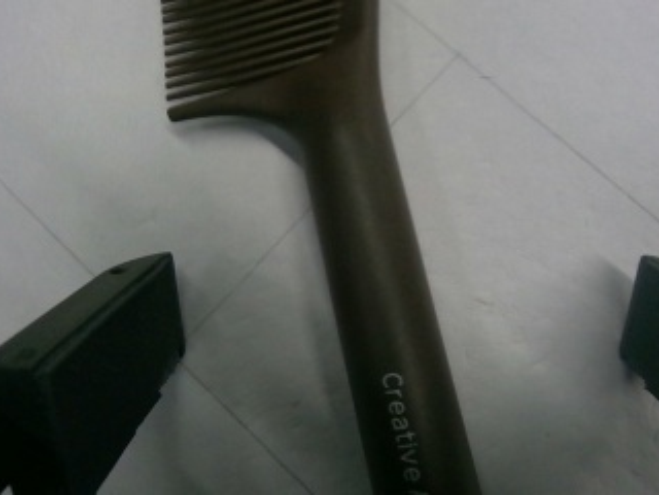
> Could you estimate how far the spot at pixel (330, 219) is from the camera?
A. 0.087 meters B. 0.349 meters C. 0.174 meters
A
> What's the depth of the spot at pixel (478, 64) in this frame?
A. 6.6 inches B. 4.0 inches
B
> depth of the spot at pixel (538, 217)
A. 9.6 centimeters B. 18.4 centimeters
A
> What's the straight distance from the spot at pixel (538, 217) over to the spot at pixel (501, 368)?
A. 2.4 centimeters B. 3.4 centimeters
B
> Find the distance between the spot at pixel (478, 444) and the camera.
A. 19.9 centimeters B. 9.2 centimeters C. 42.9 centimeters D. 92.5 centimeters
B
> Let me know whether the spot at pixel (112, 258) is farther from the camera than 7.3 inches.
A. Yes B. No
B
